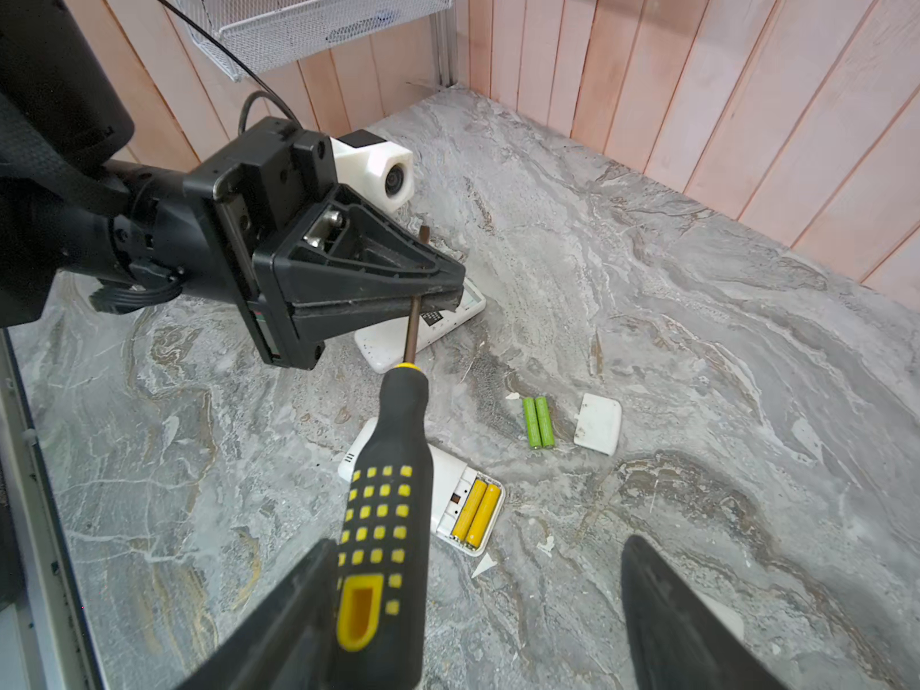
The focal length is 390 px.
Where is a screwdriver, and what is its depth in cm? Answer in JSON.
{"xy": [387, 509], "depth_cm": 9.4}
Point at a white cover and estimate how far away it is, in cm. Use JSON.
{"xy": [600, 424], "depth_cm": 33.5}
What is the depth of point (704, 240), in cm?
46.9
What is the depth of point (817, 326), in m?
0.40
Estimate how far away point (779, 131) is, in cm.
43.4
